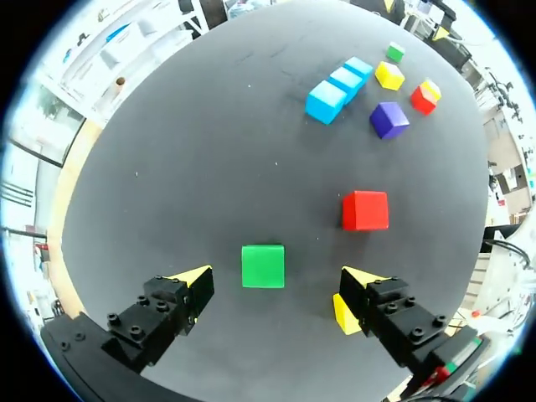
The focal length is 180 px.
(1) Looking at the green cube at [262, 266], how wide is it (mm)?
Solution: 31 mm
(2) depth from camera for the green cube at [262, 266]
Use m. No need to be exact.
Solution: 0.12 m
